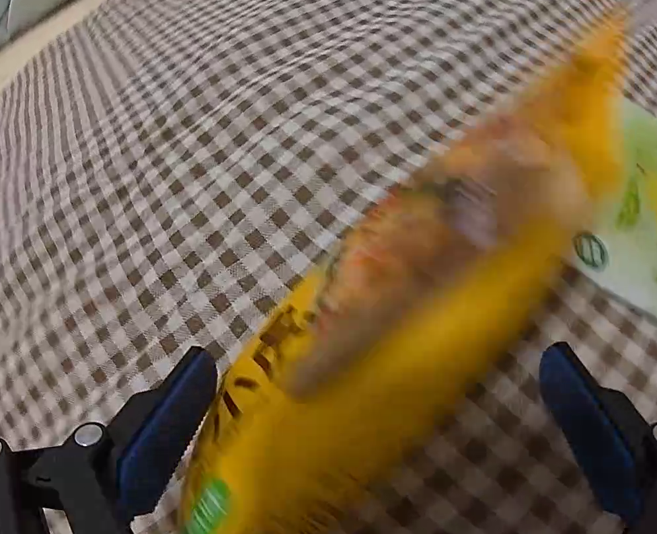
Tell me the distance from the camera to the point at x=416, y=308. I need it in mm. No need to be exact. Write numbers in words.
eighty-eight millimetres

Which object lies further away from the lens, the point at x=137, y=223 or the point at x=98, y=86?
the point at x=98, y=86

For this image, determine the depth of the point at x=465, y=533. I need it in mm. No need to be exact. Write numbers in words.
ninety-one millimetres

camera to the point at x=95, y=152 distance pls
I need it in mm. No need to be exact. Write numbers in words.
two hundred eleven millimetres

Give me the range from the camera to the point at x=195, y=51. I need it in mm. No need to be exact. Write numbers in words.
two hundred thirty-nine millimetres

